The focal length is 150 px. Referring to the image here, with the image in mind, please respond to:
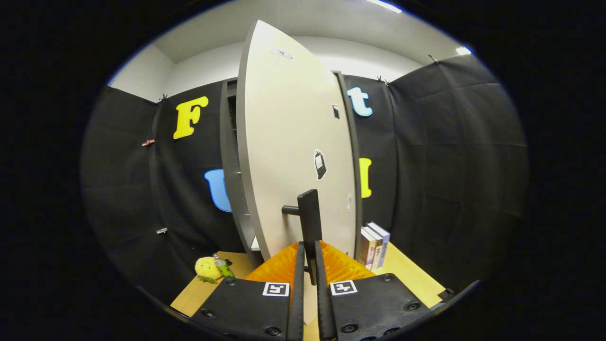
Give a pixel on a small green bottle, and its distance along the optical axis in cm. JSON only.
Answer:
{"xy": [224, 269], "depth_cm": 50.6}

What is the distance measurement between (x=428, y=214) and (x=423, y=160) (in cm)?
46.7

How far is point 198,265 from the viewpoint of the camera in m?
0.504

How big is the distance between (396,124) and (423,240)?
1.110 meters

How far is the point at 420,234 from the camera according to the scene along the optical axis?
0.911m

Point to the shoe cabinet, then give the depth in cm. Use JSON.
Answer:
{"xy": [230, 166], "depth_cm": 40.9}

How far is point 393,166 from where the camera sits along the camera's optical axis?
1.083 m

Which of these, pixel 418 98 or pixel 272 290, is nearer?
pixel 272 290

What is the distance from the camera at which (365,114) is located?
1.007 metres

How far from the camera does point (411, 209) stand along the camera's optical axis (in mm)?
1017

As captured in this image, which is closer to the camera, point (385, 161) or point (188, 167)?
point (188, 167)

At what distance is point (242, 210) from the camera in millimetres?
431

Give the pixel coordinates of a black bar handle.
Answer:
(310,210)

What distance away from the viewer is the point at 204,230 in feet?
2.589

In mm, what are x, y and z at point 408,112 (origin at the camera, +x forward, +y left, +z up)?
(928, -802, 573)

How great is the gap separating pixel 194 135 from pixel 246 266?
95.8cm

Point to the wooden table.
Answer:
(409, 279)

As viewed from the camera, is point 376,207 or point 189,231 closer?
point 189,231

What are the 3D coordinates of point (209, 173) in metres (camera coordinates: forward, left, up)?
(0.793, 0.575, 0.021)

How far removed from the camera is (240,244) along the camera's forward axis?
32.98 inches

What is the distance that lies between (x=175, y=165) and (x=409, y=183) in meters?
1.688
